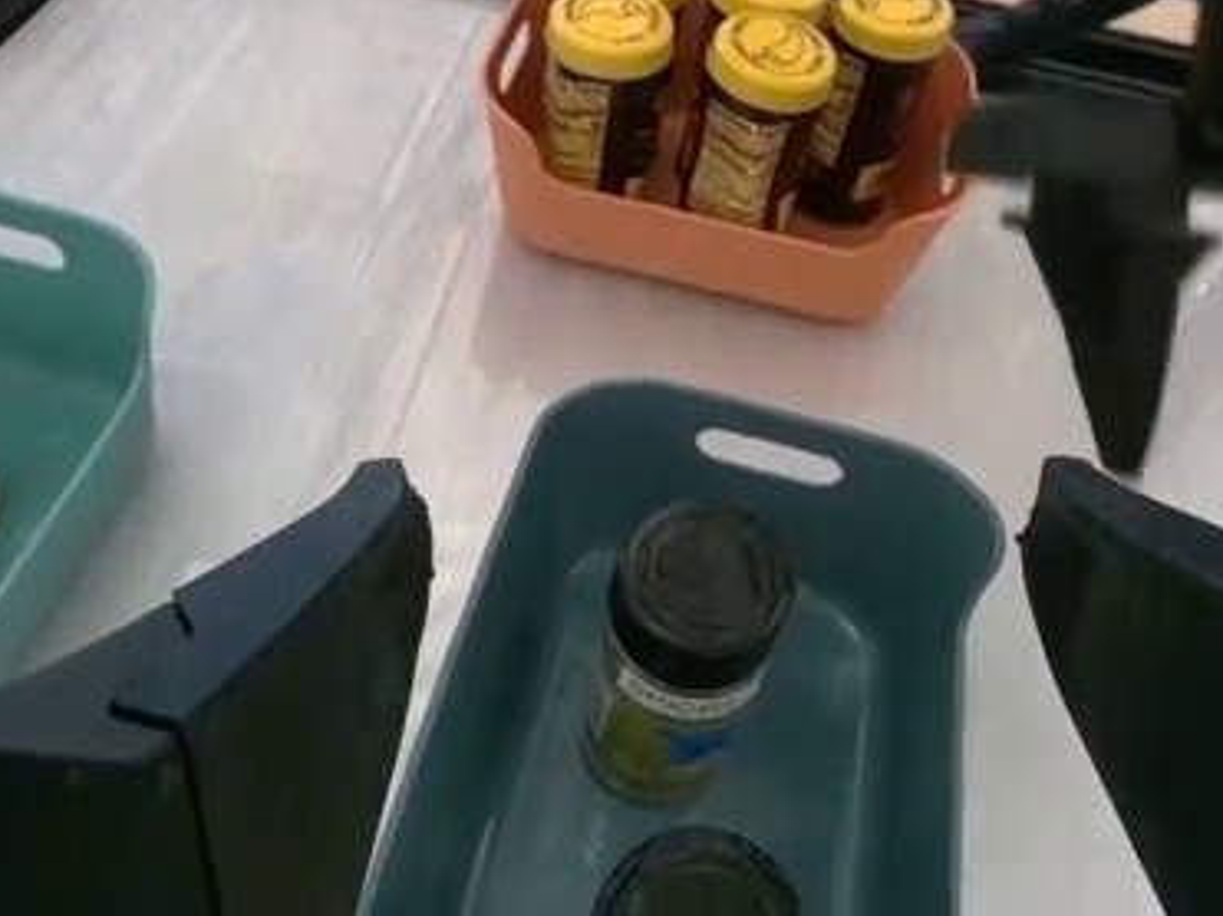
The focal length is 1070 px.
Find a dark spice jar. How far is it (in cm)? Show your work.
Pixel: (700, 581)
Edges: (607, 630), (761, 681)
Size in pixels = √((761 − 607)² + (681 − 630)²) = 162 px
Actual size ≈ 4.0 cm
Distance from the camera = focal length × actual size / size in pixels = 1070 × 4.0 / 162 = 26.4 cm
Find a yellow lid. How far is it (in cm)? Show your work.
Pixel: (773, 57)
Edges: (712, 42), (831, 81)
Size in pixels = √((831 − 712)² + (81 − 42)²) = 125 px
Actual size ≈ 4.8 cm
Distance from the camera = focal length × actual size / size in pixels = 1070 × 4.8 / 125 = 41.1 cm
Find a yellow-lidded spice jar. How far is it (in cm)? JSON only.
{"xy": [891, 14], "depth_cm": 44.4}
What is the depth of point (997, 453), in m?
0.439
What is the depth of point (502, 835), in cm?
31.1
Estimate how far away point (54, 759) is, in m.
0.048
